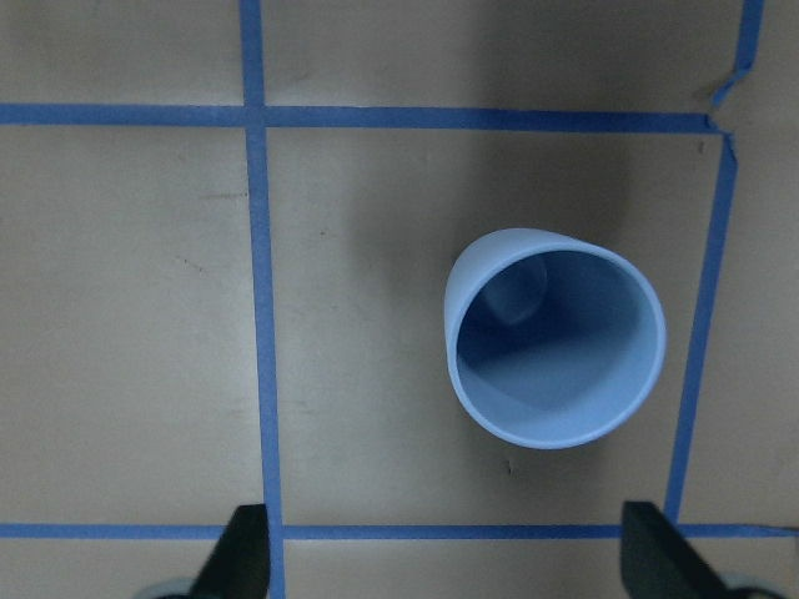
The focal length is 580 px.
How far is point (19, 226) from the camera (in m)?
0.294
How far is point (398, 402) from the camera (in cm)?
32.7
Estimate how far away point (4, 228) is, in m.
0.294
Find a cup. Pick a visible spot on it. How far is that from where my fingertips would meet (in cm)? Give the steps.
Where the fingertips would meet: at (447, 509), depth ≈ 16.0 cm
Cup: at (556, 323), depth ≈ 29.5 cm
Forward = object depth − fingertip depth = 29.5 − 16.0 = 13.5 cm
Right of the fingertips ≈ 6.5 cm
Down from the fingertips ≈ -4.6 cm
Total distance = √(forward² + right² + down²) = √(13.5² + 6.5² + (-4.6)²) = 15.7 cm
